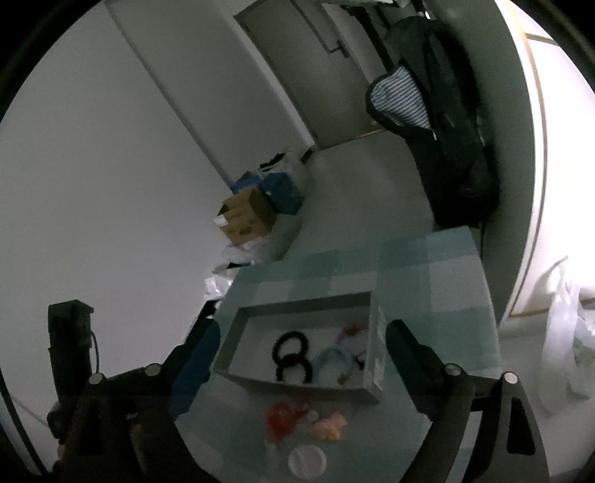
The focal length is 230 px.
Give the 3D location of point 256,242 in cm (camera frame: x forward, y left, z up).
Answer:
(120.8, 25.0, 8.4)

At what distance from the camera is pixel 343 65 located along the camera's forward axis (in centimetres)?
159.7

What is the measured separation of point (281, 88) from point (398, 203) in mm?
1852

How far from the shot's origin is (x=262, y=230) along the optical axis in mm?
1202

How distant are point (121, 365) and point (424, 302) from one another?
44.30 inches

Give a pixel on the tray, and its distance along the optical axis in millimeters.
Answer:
(305, 303), 249 millimeters

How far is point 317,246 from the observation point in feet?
3.751

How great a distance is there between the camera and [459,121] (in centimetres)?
26.8

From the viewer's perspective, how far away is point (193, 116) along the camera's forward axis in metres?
1.135

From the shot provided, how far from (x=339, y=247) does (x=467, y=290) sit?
85.1 centimetres

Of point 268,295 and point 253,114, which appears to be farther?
point 253,114

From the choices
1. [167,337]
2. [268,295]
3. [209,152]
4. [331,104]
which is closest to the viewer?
[268,295]

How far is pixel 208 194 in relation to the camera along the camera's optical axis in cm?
122.3

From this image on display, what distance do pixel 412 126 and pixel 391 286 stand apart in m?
0.298

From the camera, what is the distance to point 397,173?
50.56 inches

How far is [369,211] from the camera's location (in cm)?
114.4

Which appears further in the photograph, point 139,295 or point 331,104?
point 331,104

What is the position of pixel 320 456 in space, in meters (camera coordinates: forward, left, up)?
(0.159, -0.016, -0.189)
